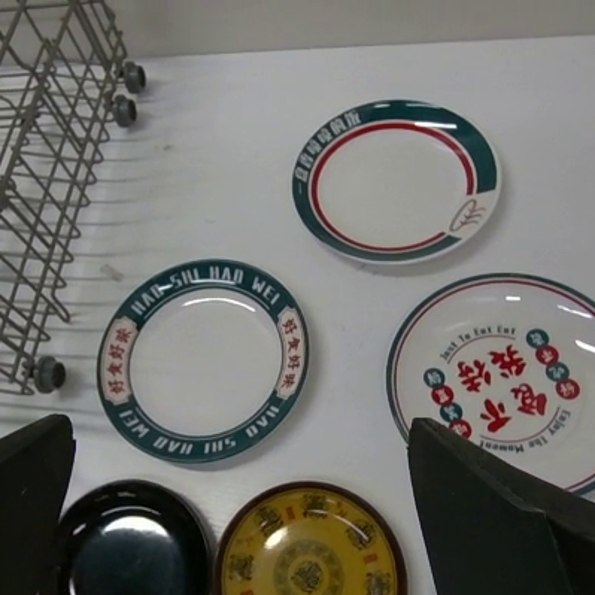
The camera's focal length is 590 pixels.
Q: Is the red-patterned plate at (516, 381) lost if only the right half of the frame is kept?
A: no
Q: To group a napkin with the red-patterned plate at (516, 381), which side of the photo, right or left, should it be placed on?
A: right
